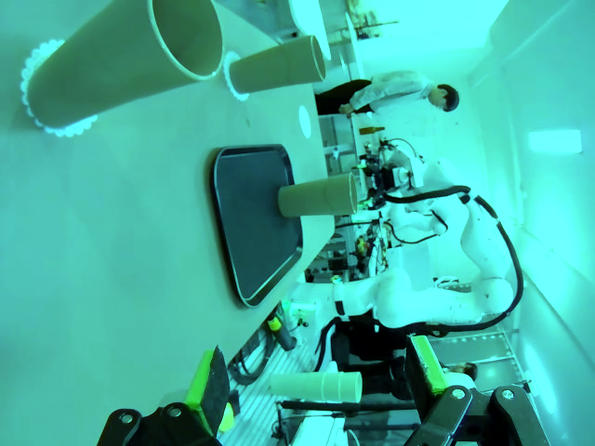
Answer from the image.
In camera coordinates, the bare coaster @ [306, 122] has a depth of 99 cm.
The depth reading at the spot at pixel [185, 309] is 40 cm.
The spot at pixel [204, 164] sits 47 cm from the camera.
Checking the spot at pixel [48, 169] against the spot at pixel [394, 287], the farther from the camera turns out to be the spot at pixel [394, 287].
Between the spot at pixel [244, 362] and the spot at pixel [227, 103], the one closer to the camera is the spot at pixel [227, 103].
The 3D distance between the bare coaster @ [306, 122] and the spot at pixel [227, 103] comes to 49 cm.
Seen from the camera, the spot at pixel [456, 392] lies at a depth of 8 cm.
